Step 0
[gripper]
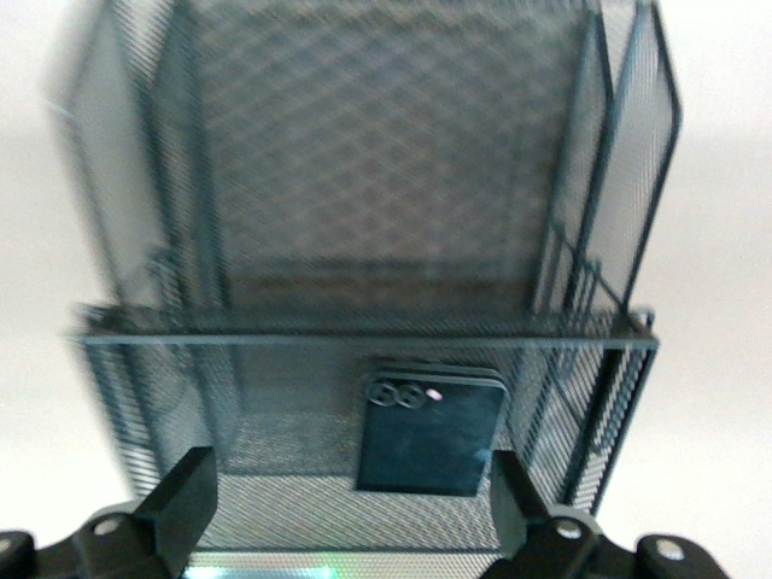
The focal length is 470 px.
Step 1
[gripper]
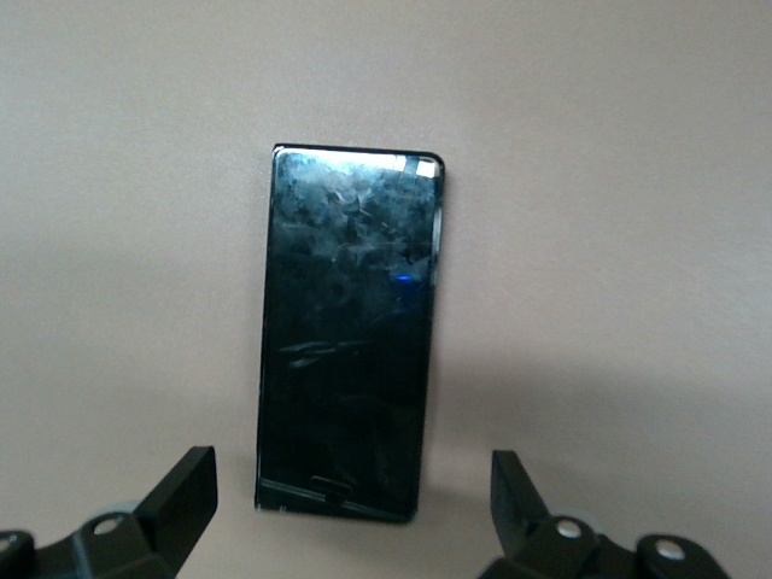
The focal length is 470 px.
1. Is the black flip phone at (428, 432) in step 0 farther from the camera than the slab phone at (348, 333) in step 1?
Yes.
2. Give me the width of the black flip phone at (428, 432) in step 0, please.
Around 2.7 inches.
